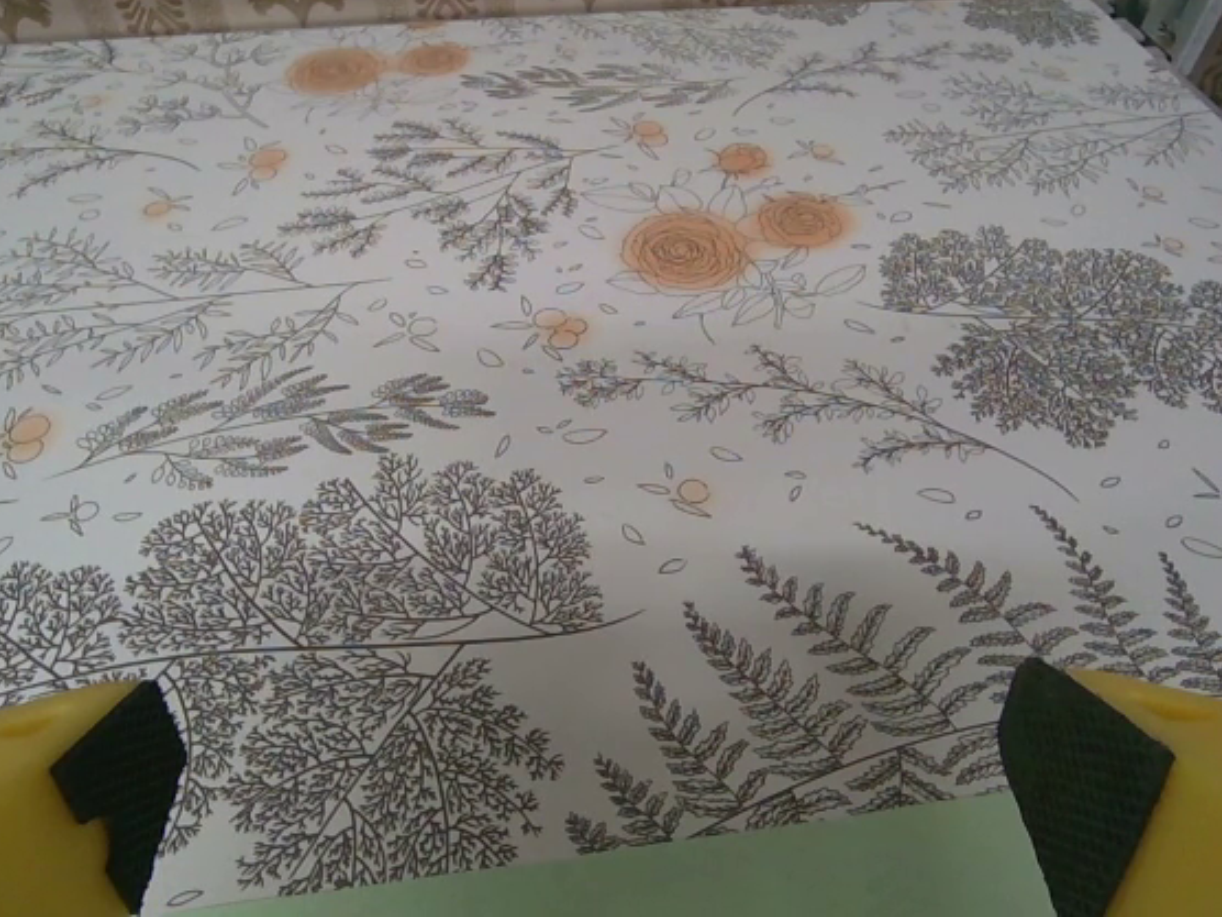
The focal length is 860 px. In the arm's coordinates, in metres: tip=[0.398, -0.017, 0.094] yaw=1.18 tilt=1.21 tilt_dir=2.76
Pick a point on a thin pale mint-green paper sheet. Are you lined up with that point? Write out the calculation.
Thin pale mint-green paper sheet: pixel (963, 852)
Spot straight below the gripper: (605, 905)
Gap right in the image ≈ 0.066 m
Gap up in the image ≈ 0.008 m
Image right, in the arm's axes = (cos(yaw), sin(yaw)) = (cos(1.18), sin(1.18)) = (0.381, 0.925)
Image up, in the arm's axes = (-sin(yaw), cos(yaw)) = (-0.925, 0.381)
Move = gap right · image right + gap up · image up = 0.066 · (0.381, 0.925) + 0.008 · (-0.925, 0.381) = (0.018, 0.064) m
New position = tip + move = (0.398, -0.017) + (0.018, 0.064) = (0.416, 0.047) m
Distance to move = √(0.018² + 0.064²) = 0.066 m
Lined up (within 0.02 m)? 0.066 ≥ 0.02, so no
